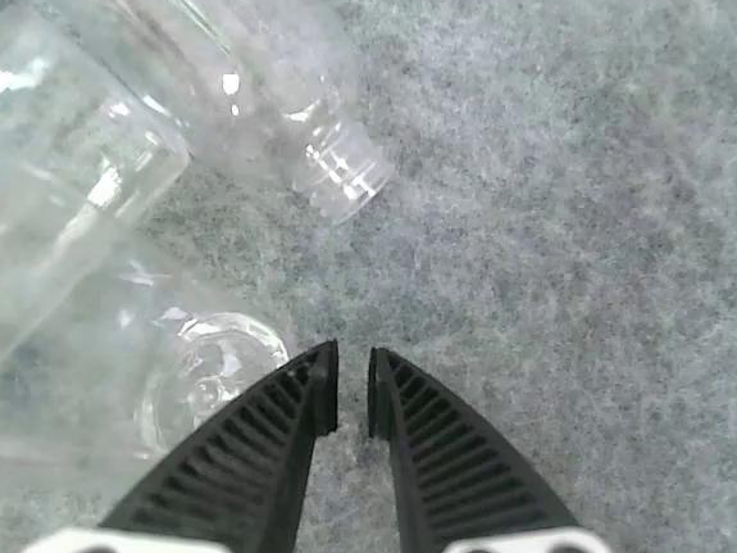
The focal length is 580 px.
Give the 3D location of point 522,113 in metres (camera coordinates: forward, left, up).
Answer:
(0.151, -0.041, 0.043)

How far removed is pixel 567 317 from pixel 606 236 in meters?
0.02

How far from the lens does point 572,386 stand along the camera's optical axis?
14.3cm

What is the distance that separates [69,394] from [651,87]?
0.17 m

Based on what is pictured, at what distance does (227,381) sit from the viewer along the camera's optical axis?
0.440ft

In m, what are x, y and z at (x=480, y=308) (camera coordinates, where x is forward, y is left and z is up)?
(0.145, -0.028, -0.008)

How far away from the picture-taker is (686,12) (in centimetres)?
15.7

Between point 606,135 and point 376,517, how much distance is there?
4.47 inches

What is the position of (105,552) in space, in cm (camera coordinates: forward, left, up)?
(7.2, 3.2, -3.3)

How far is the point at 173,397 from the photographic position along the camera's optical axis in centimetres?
13.5

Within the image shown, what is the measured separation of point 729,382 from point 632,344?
27 millimetres

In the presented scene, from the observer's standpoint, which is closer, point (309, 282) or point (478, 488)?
point (478, 488)

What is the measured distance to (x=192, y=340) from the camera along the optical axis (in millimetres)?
136

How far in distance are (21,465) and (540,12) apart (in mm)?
170

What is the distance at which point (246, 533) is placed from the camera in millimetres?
78

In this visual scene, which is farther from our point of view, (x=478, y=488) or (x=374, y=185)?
(x=374, y=185)

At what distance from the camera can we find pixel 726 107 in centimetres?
15.3

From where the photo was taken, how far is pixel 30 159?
5.41 inches

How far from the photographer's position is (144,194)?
14.0 centimetres

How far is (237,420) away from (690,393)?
0.369 feet
